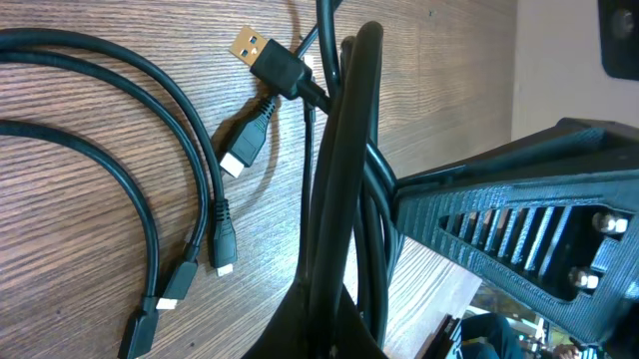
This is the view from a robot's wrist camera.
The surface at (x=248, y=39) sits 19 centimetres from the camera.
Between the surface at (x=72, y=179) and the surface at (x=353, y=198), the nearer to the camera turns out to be the surface at (x=353, y=198).
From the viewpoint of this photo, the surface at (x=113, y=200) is 15 centimetres away.
